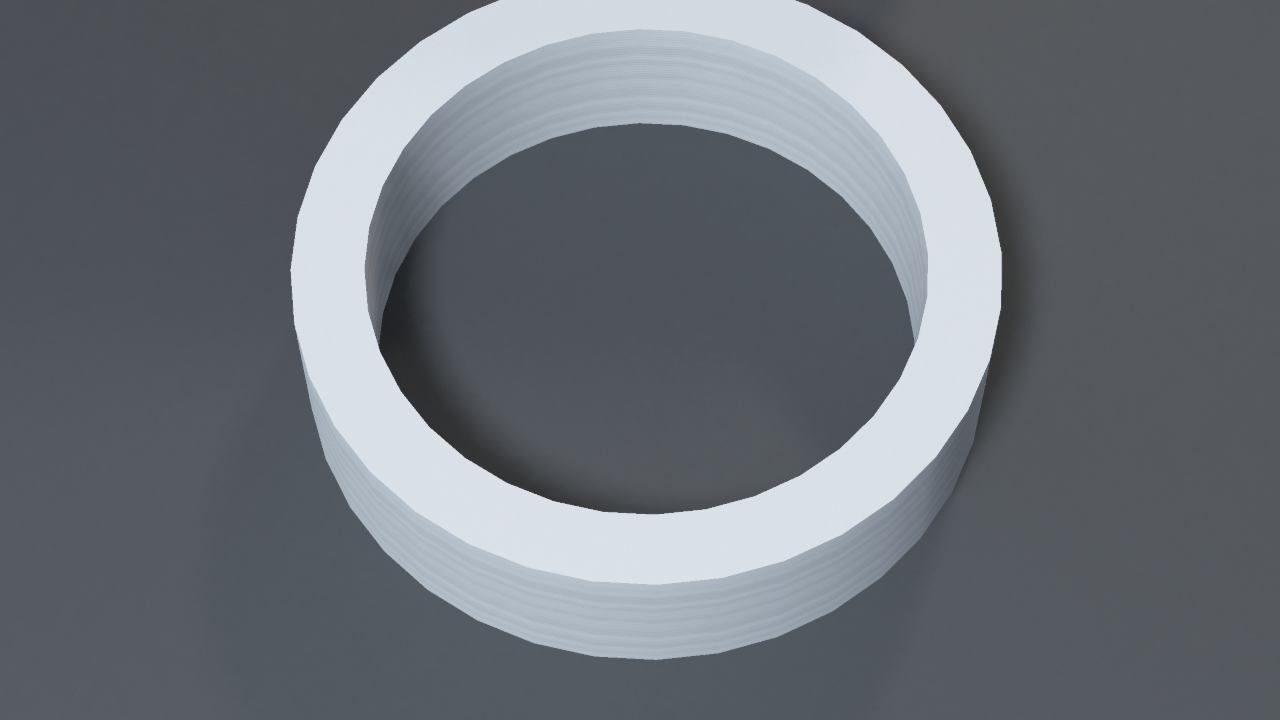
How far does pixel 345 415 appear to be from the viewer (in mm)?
402

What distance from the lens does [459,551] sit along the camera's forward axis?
39.7cm

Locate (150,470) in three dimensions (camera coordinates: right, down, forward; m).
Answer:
(-0.068, 0.015, 0.425)

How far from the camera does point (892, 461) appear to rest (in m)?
0.40

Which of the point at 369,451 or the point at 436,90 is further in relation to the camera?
the point at 436,90

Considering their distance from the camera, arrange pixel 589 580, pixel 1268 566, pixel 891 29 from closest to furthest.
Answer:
pixel 589 580 < pixel 1268 566 < pixel 891 29

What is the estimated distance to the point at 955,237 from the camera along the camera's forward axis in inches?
16.35

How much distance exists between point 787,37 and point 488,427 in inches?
2.71

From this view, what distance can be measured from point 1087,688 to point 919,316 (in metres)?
0.06

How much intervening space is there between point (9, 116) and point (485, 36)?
0.08m

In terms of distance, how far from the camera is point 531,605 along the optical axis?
15.82 inches

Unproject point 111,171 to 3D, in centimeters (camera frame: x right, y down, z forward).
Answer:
(-7.7, -2.8, 44.9)

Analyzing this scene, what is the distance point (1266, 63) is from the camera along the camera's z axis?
18.03 inches

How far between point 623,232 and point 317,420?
0.182 feet

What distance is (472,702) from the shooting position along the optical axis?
0.41 meters

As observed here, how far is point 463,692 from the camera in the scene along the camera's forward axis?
409mm

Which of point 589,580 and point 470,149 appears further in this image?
point 470,149

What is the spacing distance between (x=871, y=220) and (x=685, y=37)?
38 mm

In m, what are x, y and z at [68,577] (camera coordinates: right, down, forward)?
(-0.078, 0.030, 0.417)

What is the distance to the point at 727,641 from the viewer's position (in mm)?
409

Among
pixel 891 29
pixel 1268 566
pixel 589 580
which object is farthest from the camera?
pixel 891 29

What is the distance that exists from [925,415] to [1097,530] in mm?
35
